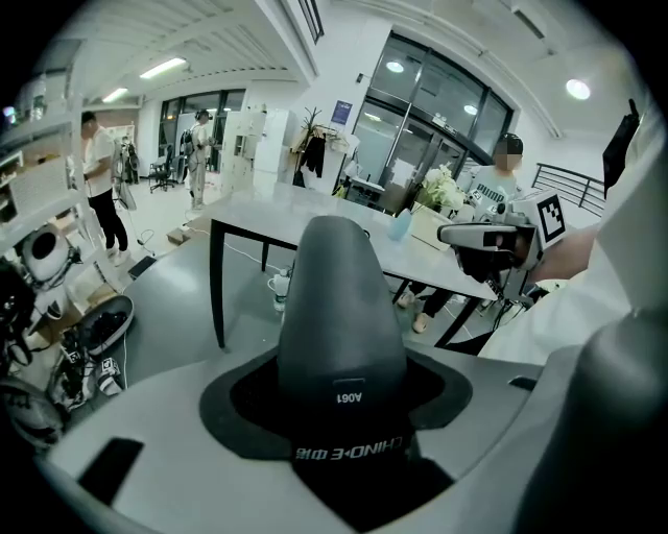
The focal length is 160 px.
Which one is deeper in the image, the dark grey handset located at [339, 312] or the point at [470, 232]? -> The point at [470, 232].
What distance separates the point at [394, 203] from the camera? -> 350.2 cm.
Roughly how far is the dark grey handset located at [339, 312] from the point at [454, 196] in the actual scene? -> 52.6 cm.
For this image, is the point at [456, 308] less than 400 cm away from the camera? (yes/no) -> Yes.
